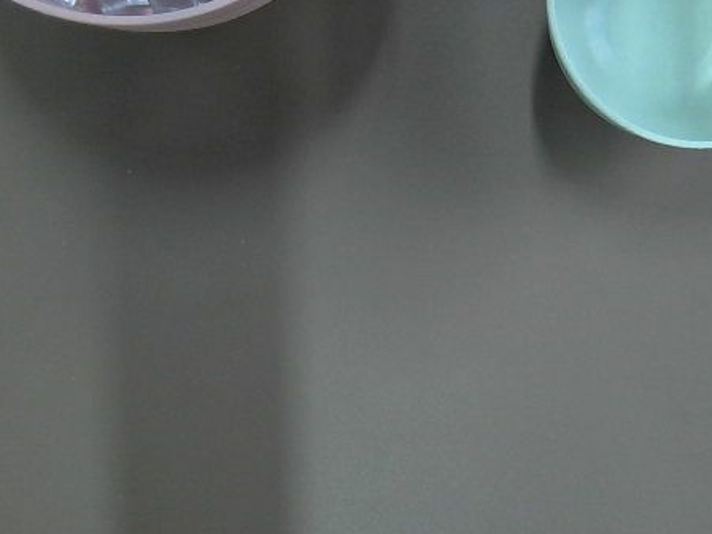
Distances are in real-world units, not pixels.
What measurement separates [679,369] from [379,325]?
15.7cm

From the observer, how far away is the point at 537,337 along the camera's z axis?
37.5 centimetres

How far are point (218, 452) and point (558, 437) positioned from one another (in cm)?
17.5

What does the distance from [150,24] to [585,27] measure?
0.21 m

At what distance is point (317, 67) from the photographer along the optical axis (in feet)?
1.23

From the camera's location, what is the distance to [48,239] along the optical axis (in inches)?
15.19

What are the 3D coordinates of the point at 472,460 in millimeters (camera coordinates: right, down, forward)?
(60, 100, 380)

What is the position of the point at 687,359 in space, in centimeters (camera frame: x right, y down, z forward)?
(17.1, 4.8, 37.1)

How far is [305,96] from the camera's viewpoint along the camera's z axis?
37.6cm

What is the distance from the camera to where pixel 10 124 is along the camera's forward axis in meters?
0.38

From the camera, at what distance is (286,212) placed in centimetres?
37.9

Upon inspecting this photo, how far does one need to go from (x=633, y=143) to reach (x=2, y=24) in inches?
12.89

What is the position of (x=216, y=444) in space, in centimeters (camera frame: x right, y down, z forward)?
(-7.1, 9.1, 38.7)

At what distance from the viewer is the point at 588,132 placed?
0.37 meters

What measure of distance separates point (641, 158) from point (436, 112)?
0.11 metres

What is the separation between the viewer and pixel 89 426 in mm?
390

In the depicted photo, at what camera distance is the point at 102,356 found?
1.271 feet
